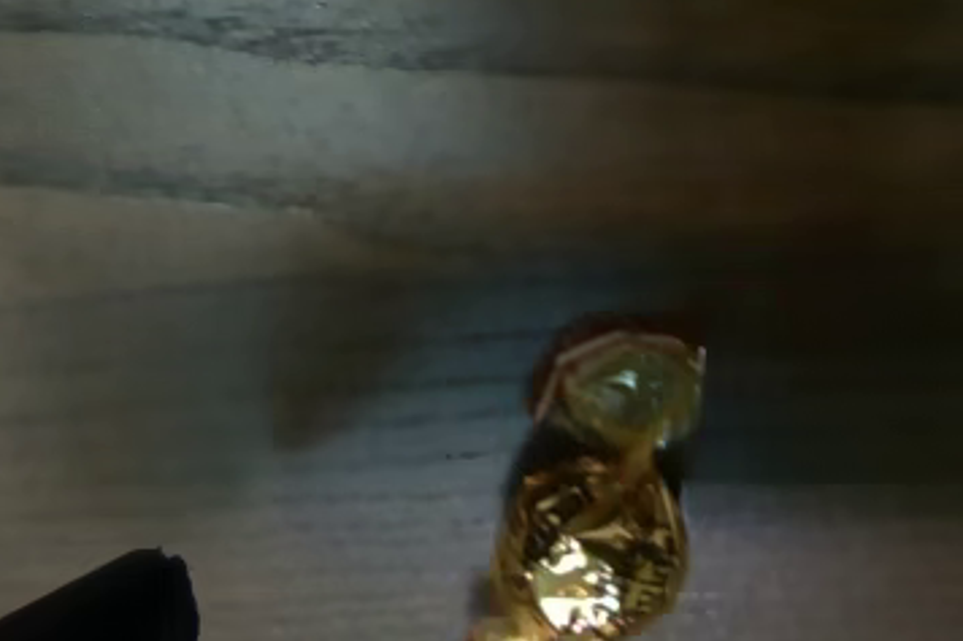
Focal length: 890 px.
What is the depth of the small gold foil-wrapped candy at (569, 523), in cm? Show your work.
Real span ≈ 2.4 cm
Opposite edges: (503, 505), (688, 555)
Span in pixels = sqrt((688 - 503)^2 + (555 - 505)^2) = 192 px
Depth = focal length * real span / span in pixels = 890 * 2.4 / 192 = 11.1 cm
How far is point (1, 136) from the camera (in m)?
0.10
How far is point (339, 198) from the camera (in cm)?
9.9
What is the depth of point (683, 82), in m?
0.09
